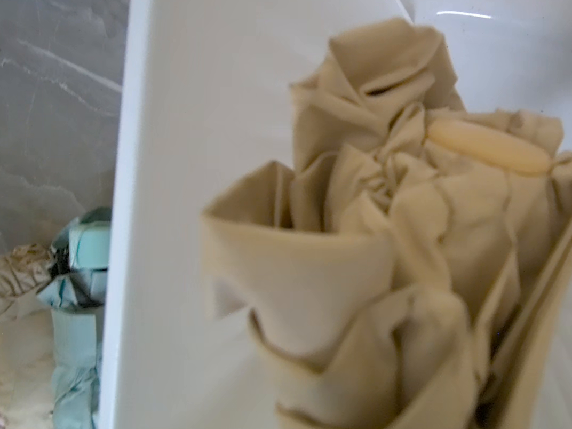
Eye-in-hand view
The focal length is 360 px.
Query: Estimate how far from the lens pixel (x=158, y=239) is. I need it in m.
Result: 0.123 m
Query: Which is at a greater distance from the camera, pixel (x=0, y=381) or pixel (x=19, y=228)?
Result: pixel (x=19, y=228)
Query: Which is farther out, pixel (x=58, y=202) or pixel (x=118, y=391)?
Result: pixel (x=58, y=202)
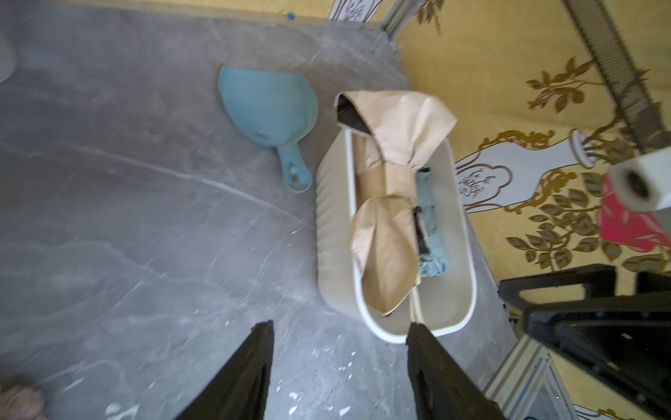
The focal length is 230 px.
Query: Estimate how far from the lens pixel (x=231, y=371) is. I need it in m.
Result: 0.069 m
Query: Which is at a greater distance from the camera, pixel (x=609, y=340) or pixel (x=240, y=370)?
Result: pixel (x=609, y=340)
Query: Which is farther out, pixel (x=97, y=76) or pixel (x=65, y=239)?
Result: pixel (x=97, y=76)
